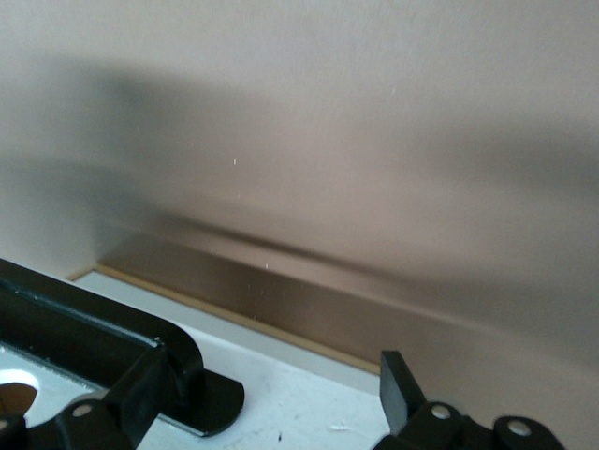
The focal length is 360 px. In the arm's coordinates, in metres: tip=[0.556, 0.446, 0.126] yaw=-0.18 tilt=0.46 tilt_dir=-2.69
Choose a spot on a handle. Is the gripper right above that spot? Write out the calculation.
Handle: at (84, 323)
Going straight down, the gripper lands at: (346, 249)
Offset right in the image: about -0.130 m
Offset up in the image: about -0.018 m
Image right, in the arm's axes = (cos(yaw), sin(yaw)) = (cos(-0.18), sin(-0.18)) = (0.984, -0.179)
Image up, in the arm's axes = (-sin(yaw), cos(yaw)) = (0.179, 0.984)
Move = offset right * image right + offset up * image up = -0.130 * (0.984, -0.179) + (-0.018) * (0.179, 0.984) = (-0.131, 0.006) m
Target = tip + move = (0.556, 0.446) + (-0.131, 0.006) = (0.425, 0.452) m
Length of the move = sqrt((-0.131)^2 + 0.006^2) = 0.131 m
Lined up (within 0.02 m)? 0.131 >= 0.02, so no
